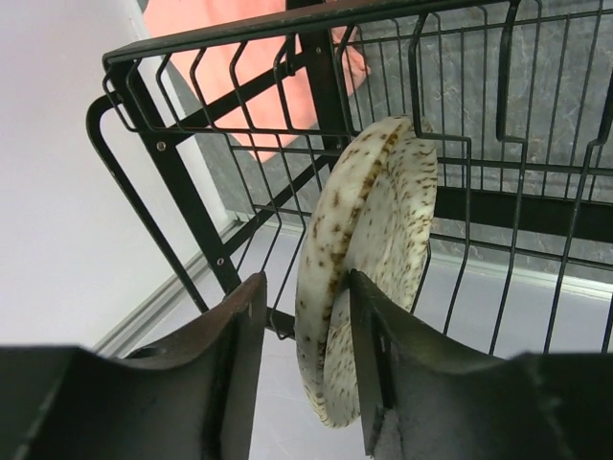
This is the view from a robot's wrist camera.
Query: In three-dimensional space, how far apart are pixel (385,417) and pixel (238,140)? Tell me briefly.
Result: roughly 18.9 in
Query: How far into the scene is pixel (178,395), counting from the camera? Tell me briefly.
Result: Roughly 2.0 in from the viewpoint.
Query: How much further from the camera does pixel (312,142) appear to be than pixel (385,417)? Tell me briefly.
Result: Something like 15.1 in.
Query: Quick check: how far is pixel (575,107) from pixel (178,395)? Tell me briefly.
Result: Roughly 13.9 in.
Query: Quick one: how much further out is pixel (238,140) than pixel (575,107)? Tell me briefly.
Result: Around 8.7 in, I think.
